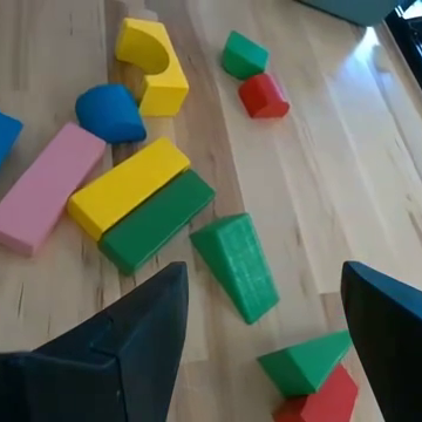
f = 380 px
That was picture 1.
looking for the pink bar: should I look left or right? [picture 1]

left

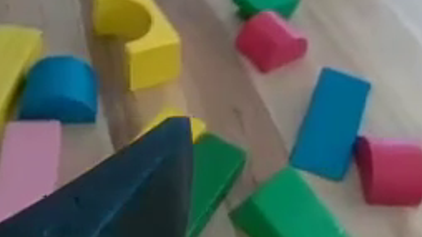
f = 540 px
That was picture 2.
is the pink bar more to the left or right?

left

